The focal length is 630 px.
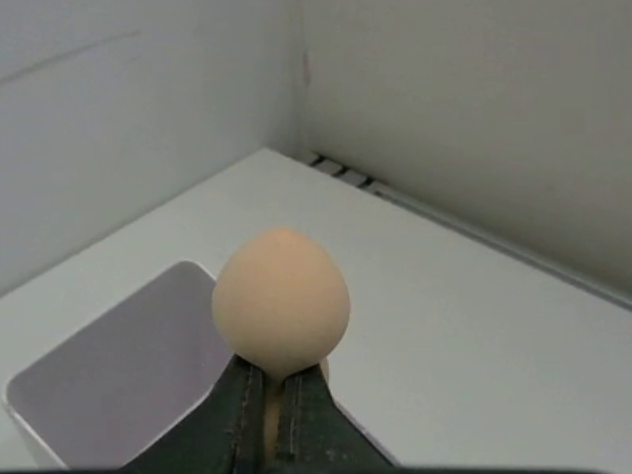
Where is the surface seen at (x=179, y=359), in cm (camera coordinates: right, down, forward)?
(-6.4, 5.8, 28.8)

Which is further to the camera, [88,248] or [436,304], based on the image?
[88,248]

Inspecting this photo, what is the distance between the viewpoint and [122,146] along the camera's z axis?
48.0cm

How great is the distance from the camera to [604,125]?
45.1 centimetres

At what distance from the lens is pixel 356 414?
364mm

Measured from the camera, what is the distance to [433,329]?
0.419 metres

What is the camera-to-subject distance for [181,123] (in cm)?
52.0

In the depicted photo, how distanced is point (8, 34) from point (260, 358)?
1.129ft

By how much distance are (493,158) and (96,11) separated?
0.320 metres

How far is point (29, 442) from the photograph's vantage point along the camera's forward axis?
0.211m

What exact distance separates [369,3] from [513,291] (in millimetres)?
260

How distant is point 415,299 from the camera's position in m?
0.442

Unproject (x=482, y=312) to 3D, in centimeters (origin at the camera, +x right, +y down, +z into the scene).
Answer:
(11.6, 5.3, 43.4)

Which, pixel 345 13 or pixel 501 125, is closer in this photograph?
pixel 501 125

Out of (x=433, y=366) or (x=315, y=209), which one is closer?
(x=433, y=366)

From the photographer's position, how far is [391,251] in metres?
0.485

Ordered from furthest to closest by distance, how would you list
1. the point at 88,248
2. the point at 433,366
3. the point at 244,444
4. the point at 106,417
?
the point at 88,248
the point at 433,366
the point at 106,417
the point at 244,444

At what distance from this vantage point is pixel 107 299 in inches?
17.22

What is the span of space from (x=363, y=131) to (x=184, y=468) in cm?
54.3

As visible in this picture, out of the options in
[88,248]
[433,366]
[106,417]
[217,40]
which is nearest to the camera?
[106,417]

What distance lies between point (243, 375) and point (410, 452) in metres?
0.250

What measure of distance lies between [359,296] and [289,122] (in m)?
0.250

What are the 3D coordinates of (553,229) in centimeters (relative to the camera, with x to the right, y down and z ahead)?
(19.5, -0.6, 51.8)
